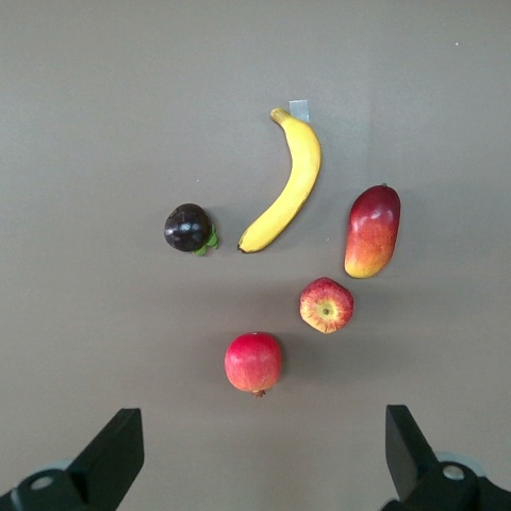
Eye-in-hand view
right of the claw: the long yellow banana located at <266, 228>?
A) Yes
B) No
B)
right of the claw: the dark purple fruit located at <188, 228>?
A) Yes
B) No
B)
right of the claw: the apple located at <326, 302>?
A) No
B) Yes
B)
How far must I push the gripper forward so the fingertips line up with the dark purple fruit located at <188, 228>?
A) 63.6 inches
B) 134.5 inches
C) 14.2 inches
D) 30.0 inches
C)
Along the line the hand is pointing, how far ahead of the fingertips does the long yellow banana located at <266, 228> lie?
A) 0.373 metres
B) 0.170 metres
A)
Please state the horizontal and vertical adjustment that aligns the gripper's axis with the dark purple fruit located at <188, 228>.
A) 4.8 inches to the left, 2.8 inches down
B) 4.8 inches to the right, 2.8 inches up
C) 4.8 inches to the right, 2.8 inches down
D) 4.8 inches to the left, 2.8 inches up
D)
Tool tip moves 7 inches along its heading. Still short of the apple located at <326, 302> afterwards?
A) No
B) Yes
B)
